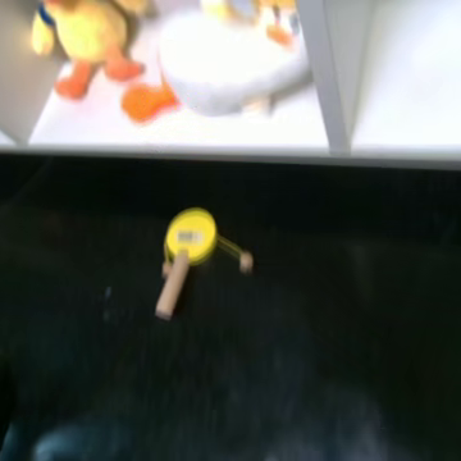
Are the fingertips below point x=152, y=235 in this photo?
yes

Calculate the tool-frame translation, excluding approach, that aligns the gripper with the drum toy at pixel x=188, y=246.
30 millimeters left, 122 millimeters down

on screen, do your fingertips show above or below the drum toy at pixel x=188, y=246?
below

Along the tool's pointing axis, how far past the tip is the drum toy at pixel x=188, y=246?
266 millimeters

